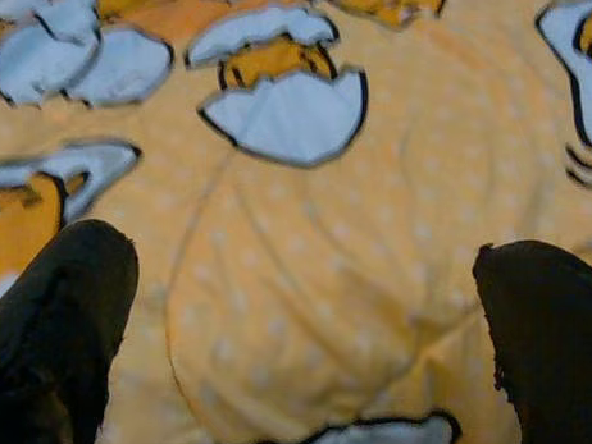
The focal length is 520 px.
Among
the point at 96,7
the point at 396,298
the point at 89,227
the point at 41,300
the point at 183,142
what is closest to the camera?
the point at 41,300

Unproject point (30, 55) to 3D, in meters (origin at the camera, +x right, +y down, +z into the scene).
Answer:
(-0.259, -0.162, 0.486)

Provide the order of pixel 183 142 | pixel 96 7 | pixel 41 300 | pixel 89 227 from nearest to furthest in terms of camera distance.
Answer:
pixel 41 300 < pixel 89 227 < pixel 183 142 < pixel 96 7

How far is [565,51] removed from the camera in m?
0.409

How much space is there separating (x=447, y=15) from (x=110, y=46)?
0.321 meters

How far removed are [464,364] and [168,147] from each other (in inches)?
9.30

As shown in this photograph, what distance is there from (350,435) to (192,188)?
175 mm

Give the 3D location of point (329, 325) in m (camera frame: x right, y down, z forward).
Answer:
(0.017, 0.055, 0.279)

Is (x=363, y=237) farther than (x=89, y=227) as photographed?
Yes

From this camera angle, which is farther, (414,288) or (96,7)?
(96,7)

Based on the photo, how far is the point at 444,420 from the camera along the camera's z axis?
300 mm

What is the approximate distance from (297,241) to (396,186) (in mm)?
74

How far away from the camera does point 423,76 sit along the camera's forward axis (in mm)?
407

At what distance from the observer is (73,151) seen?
0.365 metres

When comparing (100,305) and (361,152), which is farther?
(361,152)

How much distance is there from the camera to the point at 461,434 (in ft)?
0.987

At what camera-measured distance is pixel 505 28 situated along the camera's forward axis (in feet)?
1.465

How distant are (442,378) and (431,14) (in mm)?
339

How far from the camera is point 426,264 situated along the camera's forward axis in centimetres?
29.7

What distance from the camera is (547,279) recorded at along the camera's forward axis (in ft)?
0.279

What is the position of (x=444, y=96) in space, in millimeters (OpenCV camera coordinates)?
(108, -92, 385)

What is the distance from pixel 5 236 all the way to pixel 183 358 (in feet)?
0.450

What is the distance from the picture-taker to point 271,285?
287mm
